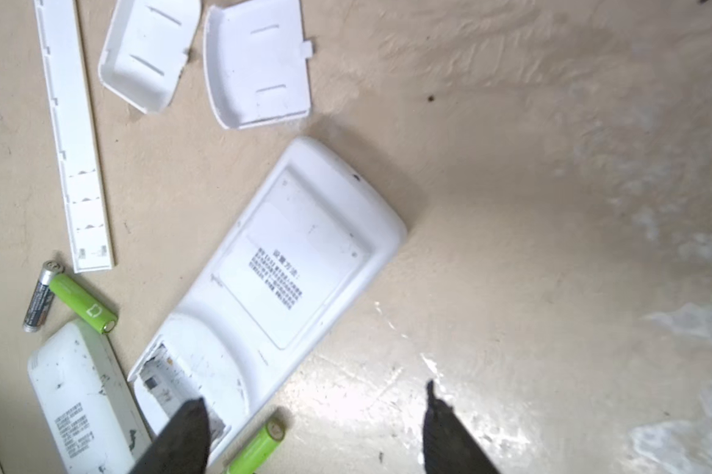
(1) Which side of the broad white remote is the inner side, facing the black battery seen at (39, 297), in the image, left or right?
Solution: Left
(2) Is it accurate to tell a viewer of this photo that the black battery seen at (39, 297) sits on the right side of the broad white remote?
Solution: No
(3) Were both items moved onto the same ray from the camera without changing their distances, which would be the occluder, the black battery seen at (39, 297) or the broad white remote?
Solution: The broad white remote
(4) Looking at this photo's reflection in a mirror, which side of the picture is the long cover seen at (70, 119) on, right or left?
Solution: Right
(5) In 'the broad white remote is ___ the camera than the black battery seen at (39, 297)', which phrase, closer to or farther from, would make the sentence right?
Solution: Closer to
